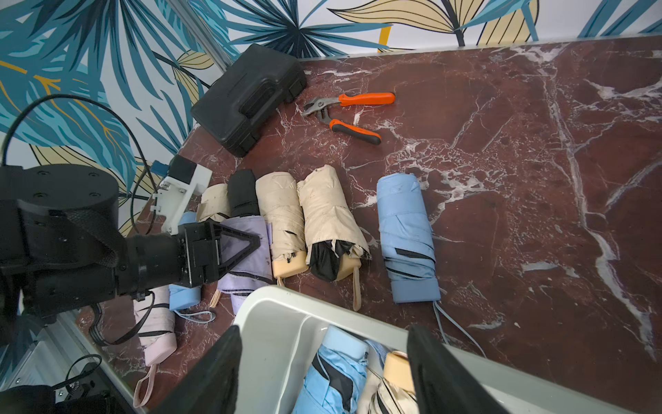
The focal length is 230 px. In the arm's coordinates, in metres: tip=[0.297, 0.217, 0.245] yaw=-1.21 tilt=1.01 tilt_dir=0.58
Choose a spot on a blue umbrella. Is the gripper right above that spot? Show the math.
Blue umbrella: at (333, 376)
Going straight down, the gripper lands at: (365, 340)
Offset right in the picture ≈ -0.054 m
Offset up in the picture ≈ -0.030 m
Picture right, in the arm's axes = (cos(yaw), sin(yaw)) = (cos(-1.21), sin(-1.21)) = (0.353, -0.936)
Picture up, in the arm's axes = (-sin(yaw), cos(yaw)) = (0.936, 0.353)
Move = offset right × picture right + offset up × picture up = -0.054 × (0.353, -0.936) + (-0.030) × (0.936, 0.353) = (-0.047, 0.040) m
New position = tip + move = (0.297, 0.217) + (-0.047, 0.040) = (0.250, 0.257) m
Distance to move = √((-0.047)² + 0.040²) = 0.062 m
Lined up (within 0.02 m)? 0.062 ≥ 0.02, so no
